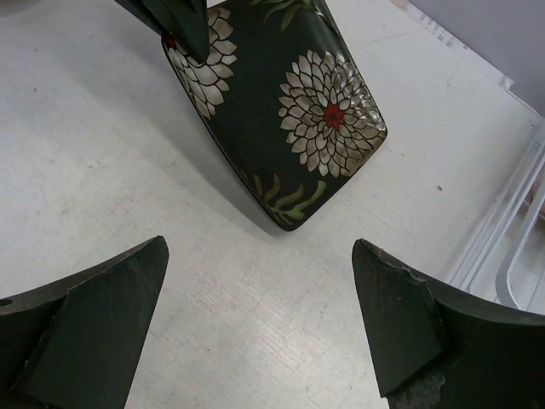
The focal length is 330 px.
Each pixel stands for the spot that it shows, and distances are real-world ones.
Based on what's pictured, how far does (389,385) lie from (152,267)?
95 mm

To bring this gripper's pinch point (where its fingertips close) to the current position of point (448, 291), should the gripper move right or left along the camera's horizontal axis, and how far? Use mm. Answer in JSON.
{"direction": "right", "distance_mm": 53}

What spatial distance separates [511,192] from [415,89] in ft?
0.568

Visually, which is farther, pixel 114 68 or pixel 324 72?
pixel 114 68

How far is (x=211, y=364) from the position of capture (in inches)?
10.26

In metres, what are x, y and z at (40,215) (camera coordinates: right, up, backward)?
(-0.190, -0.005, -0.270)

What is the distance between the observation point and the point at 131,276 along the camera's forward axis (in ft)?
0.370

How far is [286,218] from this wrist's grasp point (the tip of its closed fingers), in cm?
14.8

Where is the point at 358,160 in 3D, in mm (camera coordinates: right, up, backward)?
(81, 46, -316)

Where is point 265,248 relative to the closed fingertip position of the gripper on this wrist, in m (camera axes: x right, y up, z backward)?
(-0.001, -0.019, -0.155)

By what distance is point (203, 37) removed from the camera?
10.11 inches

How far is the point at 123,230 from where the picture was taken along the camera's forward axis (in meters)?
0.280

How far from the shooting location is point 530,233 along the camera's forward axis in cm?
38.3

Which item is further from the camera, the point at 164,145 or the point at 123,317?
the point at 164,145

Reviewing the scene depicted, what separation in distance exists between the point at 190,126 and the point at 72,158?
109 millimetres

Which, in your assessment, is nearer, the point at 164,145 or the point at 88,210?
the point at 88,210

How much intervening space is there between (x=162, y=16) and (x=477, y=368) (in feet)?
0.842

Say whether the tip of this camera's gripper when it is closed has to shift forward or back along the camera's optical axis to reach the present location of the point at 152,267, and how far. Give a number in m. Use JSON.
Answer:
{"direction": "back", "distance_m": 0.018}

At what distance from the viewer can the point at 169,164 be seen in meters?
0.311

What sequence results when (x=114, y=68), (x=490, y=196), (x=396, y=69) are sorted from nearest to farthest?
(x=114, y=68), (x=490, y=196), (x=396, y=69)

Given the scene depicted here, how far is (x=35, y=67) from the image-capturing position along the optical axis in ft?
1.028

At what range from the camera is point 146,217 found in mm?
289

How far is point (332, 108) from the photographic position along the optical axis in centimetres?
30.7

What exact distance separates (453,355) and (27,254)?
29.7 centimetres

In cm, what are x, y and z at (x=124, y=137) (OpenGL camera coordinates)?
(-13.8, 6.7, -31.0)

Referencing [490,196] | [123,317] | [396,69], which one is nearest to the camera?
[123,317]

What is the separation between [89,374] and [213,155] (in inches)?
10.06
